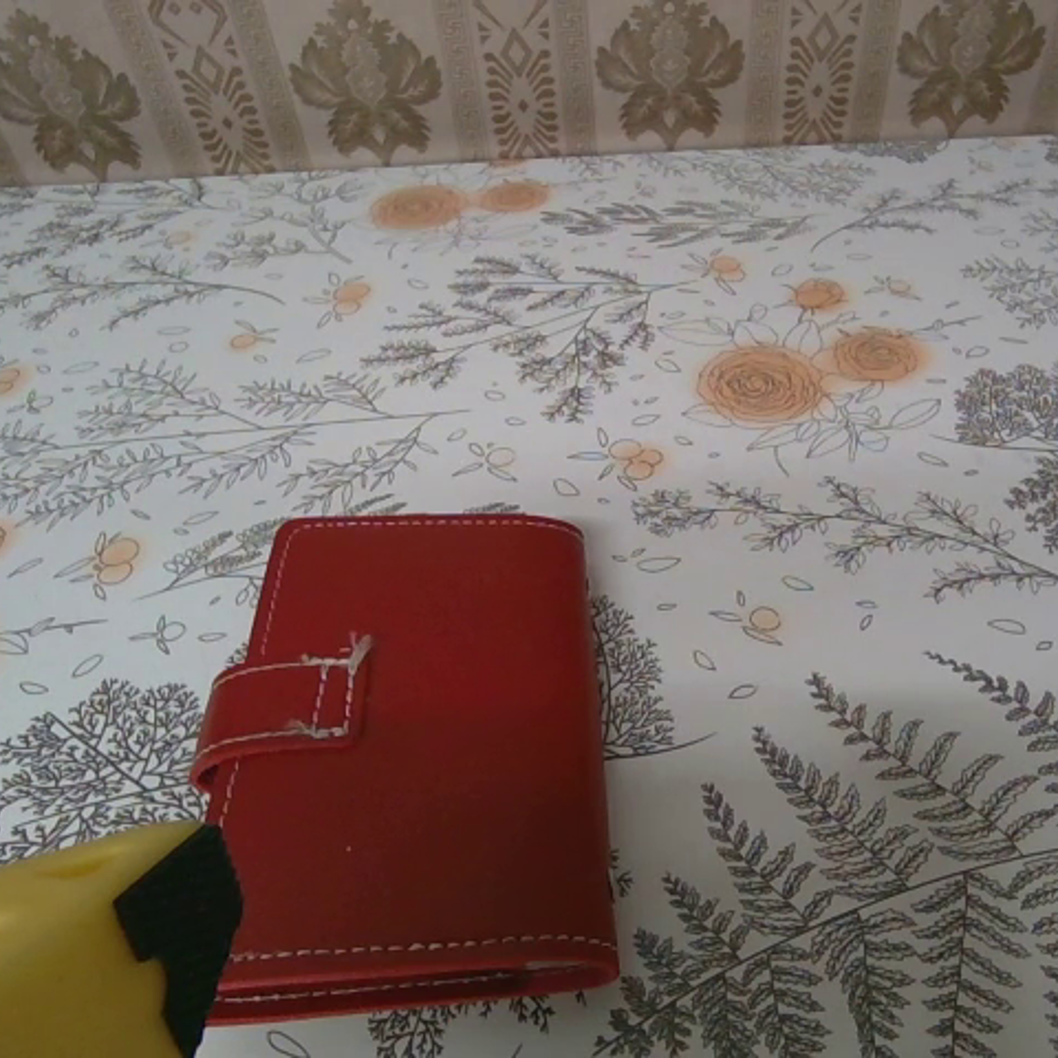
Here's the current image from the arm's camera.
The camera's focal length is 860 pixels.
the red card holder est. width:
8.2 centimetres.
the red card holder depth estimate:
16.6 centimetres.
